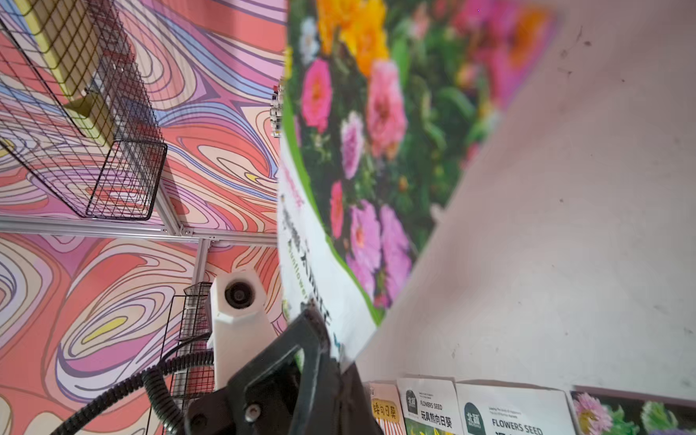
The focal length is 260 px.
[INFO] farthest of the point at [602, 32] and the point at [168, 92]: The point at [168, 92]
[INFO] depth to the point at [209, 32]: 15.0 in
[INFO] the point at [211, 242] ↔ the point at [114, 257] distance: 10.5 in
[INFO] the point at [122, 329] depth estimate: 28.0 in
[INFO] the point at [220, 8] z distance from camera: 14.0 in
[INFO] Euclidean distance the point at [209, 32] to the point at [602, 32]: 17.4 in
